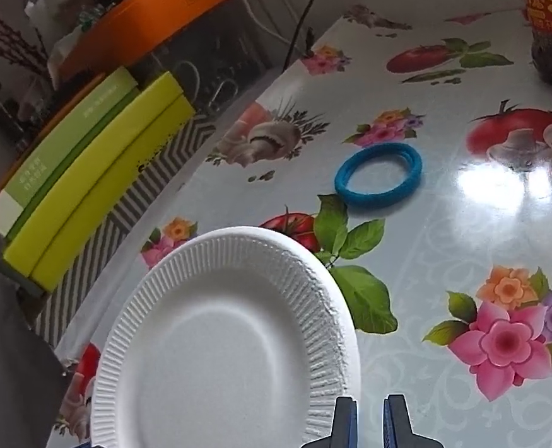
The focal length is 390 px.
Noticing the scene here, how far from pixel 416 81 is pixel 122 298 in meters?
0.293

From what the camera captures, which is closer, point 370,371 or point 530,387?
point 530,387

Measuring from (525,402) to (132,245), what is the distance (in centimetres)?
37.8

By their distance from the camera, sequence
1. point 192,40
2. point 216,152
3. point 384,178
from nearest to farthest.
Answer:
point 384,178 → point 216,152 → point 192,40

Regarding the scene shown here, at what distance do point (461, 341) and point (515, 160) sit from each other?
111 millimetres

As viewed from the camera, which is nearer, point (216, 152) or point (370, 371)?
point (370, 371)

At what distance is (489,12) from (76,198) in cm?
48.6

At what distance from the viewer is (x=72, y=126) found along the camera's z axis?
0.403 metres

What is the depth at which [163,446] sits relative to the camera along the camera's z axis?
0.533 feet

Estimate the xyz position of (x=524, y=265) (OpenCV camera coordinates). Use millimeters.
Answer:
(101, 14, 135)

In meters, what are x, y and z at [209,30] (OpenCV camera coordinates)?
(-0.103, -0.270, 0.488)

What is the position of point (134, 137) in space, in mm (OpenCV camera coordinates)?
(-163, -104, 418)

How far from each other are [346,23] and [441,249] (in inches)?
14.32

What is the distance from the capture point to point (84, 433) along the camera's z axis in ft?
0.755

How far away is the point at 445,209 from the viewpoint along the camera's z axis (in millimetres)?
180

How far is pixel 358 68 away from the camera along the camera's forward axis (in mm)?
376

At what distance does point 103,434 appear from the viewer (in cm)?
17.5

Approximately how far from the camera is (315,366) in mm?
142

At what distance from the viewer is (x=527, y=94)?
0.215 m

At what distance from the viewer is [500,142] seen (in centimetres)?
19.4

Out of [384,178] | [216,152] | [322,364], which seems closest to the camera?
[322,364]

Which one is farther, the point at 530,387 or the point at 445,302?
the point at 445,302

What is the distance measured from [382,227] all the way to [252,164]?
161 millimetres
